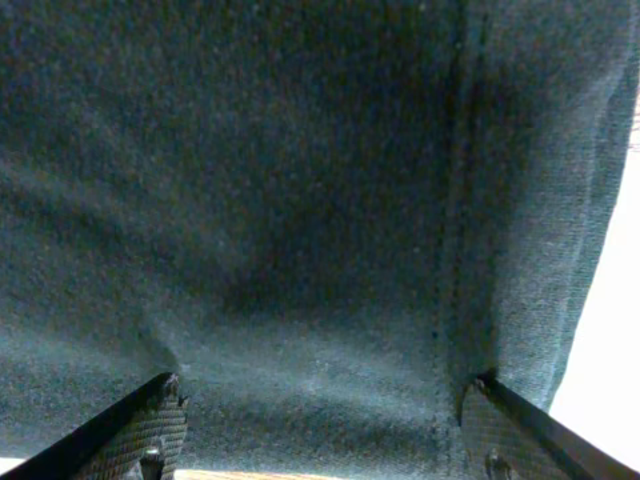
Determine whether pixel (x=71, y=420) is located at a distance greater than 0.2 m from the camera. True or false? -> False.
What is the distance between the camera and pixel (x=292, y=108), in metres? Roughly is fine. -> Approx. 0.07 m.
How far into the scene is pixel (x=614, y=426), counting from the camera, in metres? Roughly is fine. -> Approx. 0.10 m.
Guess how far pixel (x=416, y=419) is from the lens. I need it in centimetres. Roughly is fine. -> Approx. 10 cm.
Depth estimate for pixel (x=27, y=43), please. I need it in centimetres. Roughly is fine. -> Approx. 7 cm.
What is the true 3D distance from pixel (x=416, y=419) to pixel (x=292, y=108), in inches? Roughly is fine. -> Approx. 3 in.
